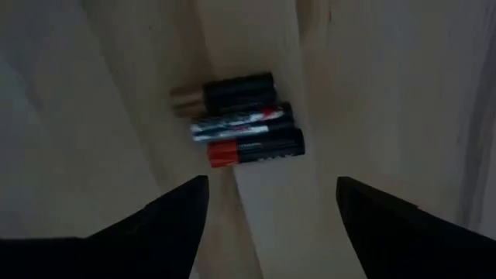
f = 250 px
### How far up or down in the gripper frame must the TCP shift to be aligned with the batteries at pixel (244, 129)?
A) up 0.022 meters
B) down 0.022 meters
A

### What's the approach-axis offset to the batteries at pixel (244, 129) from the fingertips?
0.009 meters

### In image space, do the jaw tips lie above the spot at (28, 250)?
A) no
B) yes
B

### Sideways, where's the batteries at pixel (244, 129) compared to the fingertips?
left 0.013 meters

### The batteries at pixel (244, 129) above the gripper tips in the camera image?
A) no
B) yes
B

